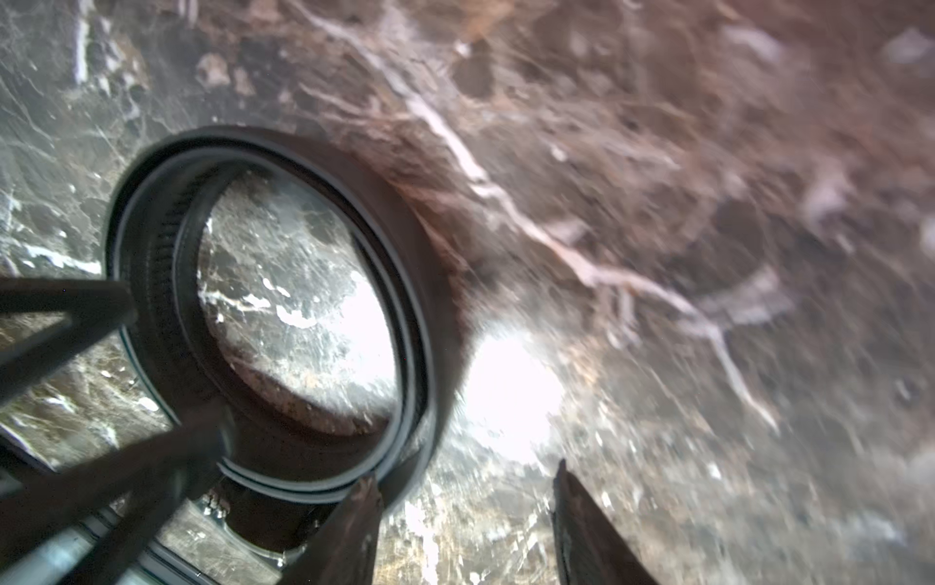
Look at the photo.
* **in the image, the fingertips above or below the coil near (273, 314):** below
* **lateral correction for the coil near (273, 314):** left
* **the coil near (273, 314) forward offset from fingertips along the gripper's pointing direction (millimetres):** 82
